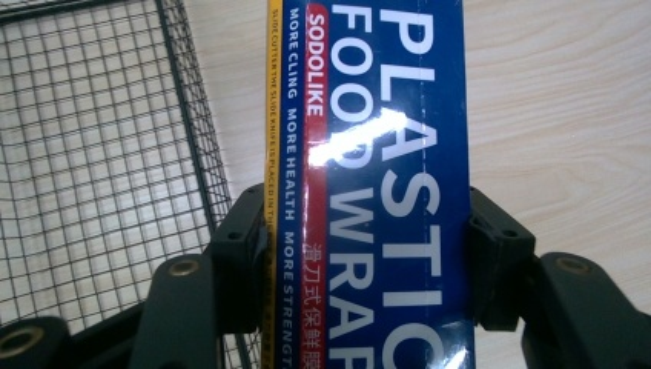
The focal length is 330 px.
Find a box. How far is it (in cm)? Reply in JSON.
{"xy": [367, 203], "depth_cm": 8.0}
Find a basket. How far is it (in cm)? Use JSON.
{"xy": [115, 199], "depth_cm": 24.0}
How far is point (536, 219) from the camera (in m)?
0.260
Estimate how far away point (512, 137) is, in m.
0.264
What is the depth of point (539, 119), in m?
0.267
